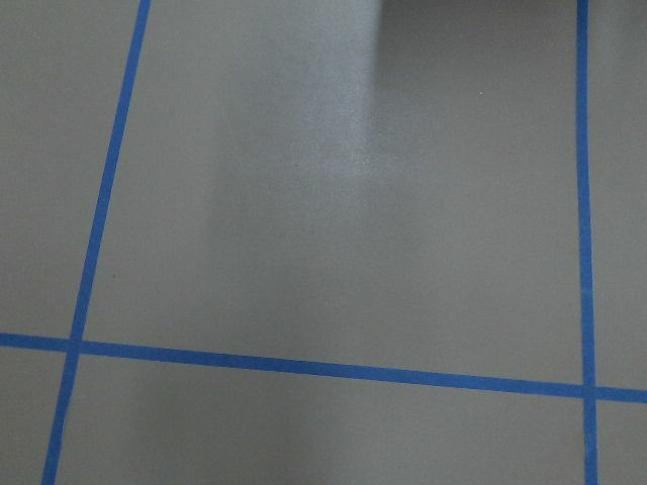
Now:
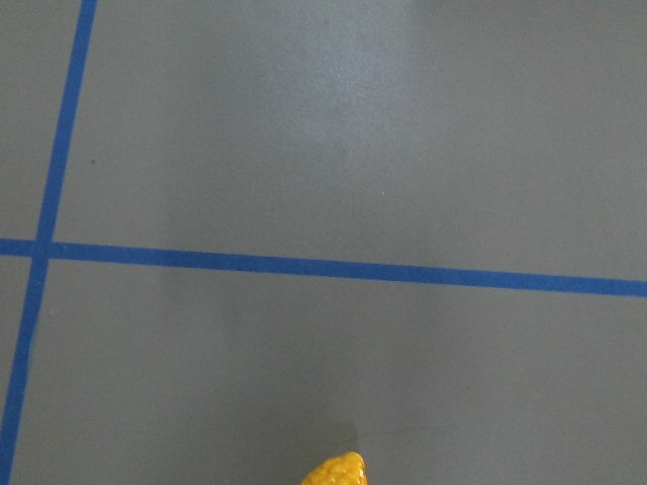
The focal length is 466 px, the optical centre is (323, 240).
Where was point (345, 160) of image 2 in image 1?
[309, 279]
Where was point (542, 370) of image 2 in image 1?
[458, 452]
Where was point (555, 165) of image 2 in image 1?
[475, 285]
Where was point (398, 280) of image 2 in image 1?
[347, 377]
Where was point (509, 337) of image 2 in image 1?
[432, 425]
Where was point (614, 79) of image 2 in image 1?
[526, 215]
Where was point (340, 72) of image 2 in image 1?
[307, 208]
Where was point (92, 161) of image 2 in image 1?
[114, 277]
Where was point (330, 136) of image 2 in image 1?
[297, 260]
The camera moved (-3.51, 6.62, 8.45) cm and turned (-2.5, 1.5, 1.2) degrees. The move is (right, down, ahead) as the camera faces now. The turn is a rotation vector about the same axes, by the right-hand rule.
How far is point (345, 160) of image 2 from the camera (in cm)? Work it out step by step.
In image 1: (309, 279)
Lens distortion: small
Without the rotation = (309, 279) rotated by (2.5, -1.5, -1.2) degrees = (297, 259)
Parallax in y = 259 - 160 = 99 px
Pixels from centre = 259 - 240 = 19 px
Depth = (focal length * move down - pixels from centre * move ahead) / parallax = (466 * 6.62 - 19 * 8.45) / 99 = (3084.92 - 160.55) / 99 = 2924.37 / 99 = 29.5 cm
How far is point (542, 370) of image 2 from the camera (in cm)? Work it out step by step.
In image 1: (458, 452)
Lens distortion: small
Without the rotation = (458, 452) rotated by (2.5, -1.5, -1.2) degrees = (447, 424)
Parallax in x = 447 - 542 = -95 px
Pixels from centre = 447 - 323 = 124 px
Depth = (focal length * move right - pixels from centre * move ahead) / parallax = (466 * (-3.51) - 124 * 8.45) / (-95) = (-1635.66 - 1047.8) / (-95) = -2683.46 / (-95) = 28.2 cm
